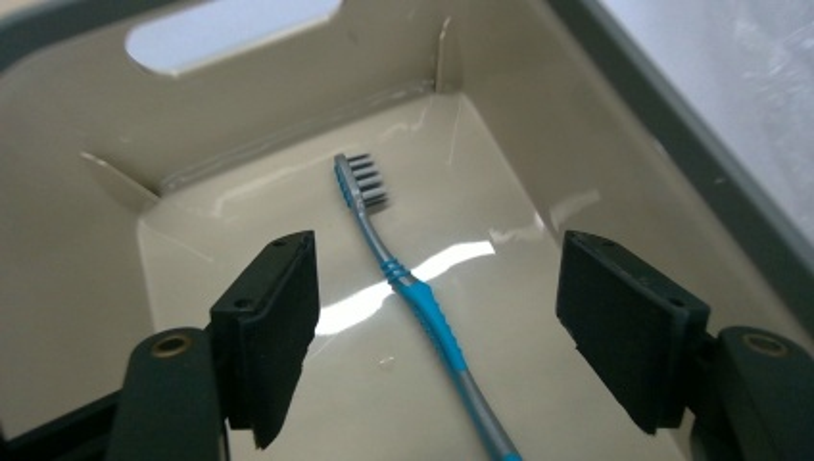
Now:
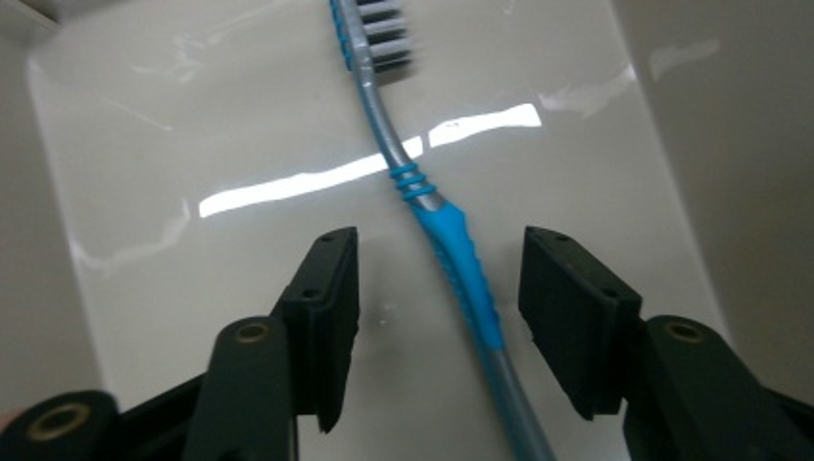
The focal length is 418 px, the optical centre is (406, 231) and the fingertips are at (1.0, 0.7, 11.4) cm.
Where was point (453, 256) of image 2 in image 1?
[425, 313]
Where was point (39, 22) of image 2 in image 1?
[150, 197]
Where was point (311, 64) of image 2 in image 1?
[324, 206]
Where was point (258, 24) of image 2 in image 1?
[287, 185]
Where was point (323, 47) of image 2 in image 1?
[331, 196]
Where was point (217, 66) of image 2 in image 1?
[256, 212]
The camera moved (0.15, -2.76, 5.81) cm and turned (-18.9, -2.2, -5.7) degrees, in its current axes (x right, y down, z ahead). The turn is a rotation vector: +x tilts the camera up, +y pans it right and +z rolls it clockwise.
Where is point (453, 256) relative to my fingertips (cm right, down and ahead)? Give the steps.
Same point in image 1: (425, 313)
Lens distortion: small
Corrected for the turn = (425, 313) rotated by (18.9, 2.2, 5.7) degrees = (440, 176)
Disparity in y = 176 − 256 = -80 px
Pixels from centre = 176 − 231 = -55 px
Depth = (focal length × move down − pixels from centre × move ahead) / disparity = (418 × (-2.76) − (-55) × 5.81) / (-80) = (-1153.68 − (-319.55)) / (-80) = -834.13 / (-80) = 10.4 cm
Right of the camera = (x − centre x) × depth / focal length = (453 − 406) × 10.4 / 418 = 1.2 cm
Down from the camera = (y − centre y) × depth / focal length = (256 − 231) × 10.4 / 418 = 0.6 cm
Offset = (right, down, depth) − fingertips = (1.2, 0.6, 10.4) − (1.0, 0.7, 11.4) = (0.2, -0.1, -1.0) cm
Between the fingers? yes
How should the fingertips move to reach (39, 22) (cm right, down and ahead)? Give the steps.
Same point in image 1: (150, 197)
Lens distortion: small
Corrected for the turn = (150, 197) rotated by (18.9, 2.2, 5.7) degrees = (160, 24)
Disparity in x = 160 − 39 = 121 px
Pixels from centre = 160 − 406 = -246 px
Depth = (focal length × move right − pixels from centre × move ahead) / disparity = (418 × 0.15 − (-246) × 5.81) / 121 = (62.7 − (-1429.26)) / 121 = 1491.96 / 121 = 12.3 cm
Right of the camera = (x − centre x) × depth / focal length = (39 − 406) × 12.3 / 418 = -10.8 cm
Down from the camera = (y − centre y) × depth / focal length = (22 − 231) × 12.3 / 418 = -6.2 cm
Offset = (right, down, depth) − fingertips = (-10.8, -6.2, 12.3) − (1.0, 0.7, 11.4) = (-11.8, -6.9, 0.9) cm
Between the fingers? no
